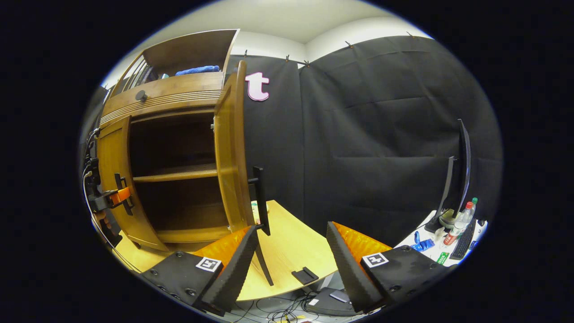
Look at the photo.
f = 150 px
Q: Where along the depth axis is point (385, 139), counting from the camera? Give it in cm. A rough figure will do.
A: 68
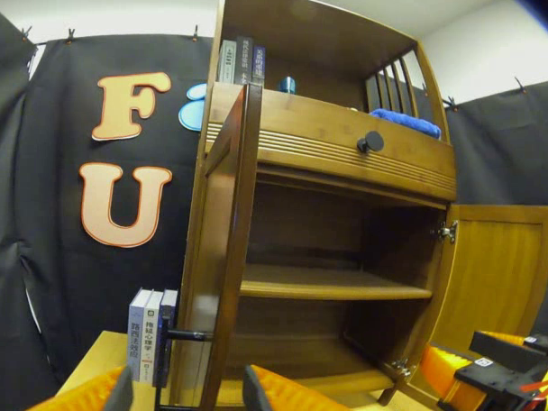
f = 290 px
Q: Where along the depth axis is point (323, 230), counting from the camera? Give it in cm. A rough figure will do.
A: 87
